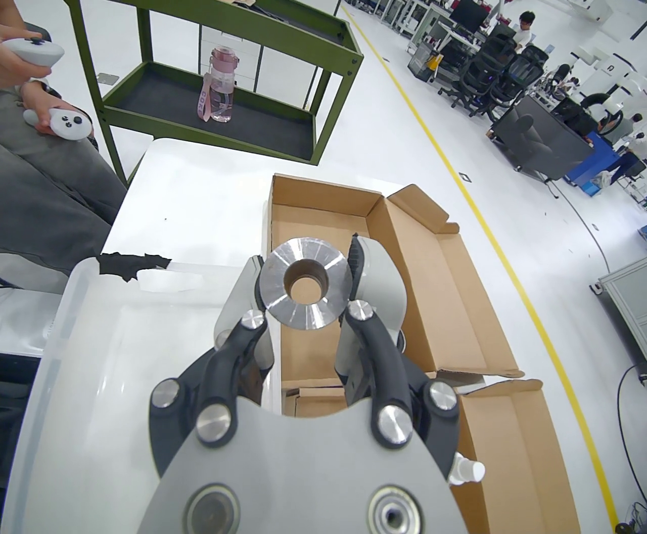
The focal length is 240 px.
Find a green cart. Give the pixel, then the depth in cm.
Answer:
[323, 44], 52.8 cm

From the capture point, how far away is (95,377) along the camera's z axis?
25.4 cm

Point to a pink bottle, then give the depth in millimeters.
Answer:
(217, 95), 780 millimeters

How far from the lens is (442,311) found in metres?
0.385

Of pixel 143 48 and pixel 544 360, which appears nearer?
pixel 143 48

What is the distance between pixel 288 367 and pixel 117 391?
19.4 cm

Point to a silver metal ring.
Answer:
[305,284]

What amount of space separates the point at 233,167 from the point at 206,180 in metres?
0.062

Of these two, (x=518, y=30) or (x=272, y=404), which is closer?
(x=272, y=404)

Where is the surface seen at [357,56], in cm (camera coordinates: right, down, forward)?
(10.3, -47.4, 54.9)

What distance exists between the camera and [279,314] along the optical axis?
4.12 inches

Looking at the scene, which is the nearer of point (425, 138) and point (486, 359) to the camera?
point (486, 359)

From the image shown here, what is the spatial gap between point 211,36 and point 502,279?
238.5 centimetres

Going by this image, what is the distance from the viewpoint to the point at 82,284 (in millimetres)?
223

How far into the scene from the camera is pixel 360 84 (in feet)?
8.642

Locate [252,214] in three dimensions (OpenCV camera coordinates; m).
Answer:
(-0.112, -0.076, 0.434)

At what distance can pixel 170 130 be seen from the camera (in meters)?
0.691

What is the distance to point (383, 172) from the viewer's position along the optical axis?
5.847 feet

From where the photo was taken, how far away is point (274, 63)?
61.58 inches

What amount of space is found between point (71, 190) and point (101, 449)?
49.6cm
